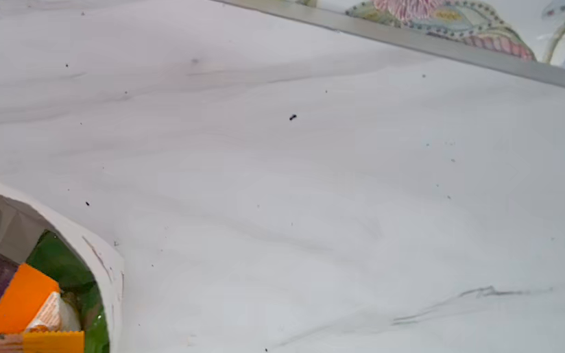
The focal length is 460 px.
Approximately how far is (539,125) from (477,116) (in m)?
0.057

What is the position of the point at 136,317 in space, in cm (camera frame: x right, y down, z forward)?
(-12.7, 11.5, 37.9)

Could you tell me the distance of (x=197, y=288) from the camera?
40.3cm

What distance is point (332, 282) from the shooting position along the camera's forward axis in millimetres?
435

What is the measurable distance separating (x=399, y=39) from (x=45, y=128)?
0.388 meters

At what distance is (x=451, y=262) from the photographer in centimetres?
46.9

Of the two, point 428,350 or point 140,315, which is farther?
point 428,350

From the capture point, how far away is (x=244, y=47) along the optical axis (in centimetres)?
51.8

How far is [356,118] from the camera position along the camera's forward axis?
510mm

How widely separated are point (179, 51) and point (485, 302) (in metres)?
0.363

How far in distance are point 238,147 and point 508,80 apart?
28.0cm

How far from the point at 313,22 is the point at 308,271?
26.4 centimetres

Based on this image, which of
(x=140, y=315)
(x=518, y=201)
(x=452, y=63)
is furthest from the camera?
(x=452, y=63)

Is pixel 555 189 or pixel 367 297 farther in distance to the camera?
pixel 555 189

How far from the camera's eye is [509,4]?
1.878 feet

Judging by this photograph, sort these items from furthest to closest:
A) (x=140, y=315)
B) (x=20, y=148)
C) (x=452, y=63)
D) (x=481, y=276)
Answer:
(x=452, y=63) → (x=481, y=276) → (x=20, y=148) → (x=140, y=315)

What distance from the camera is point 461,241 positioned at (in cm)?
48.0

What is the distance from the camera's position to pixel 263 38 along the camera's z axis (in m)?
0.528

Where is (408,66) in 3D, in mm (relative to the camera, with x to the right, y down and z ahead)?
(117, -102, 548)

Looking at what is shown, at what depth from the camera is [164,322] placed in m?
0.384

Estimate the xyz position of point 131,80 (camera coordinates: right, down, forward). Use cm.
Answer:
(-15.8, -9.6, 47.4)

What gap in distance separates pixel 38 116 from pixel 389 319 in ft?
1.243

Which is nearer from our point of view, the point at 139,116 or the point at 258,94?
the point at 139,116
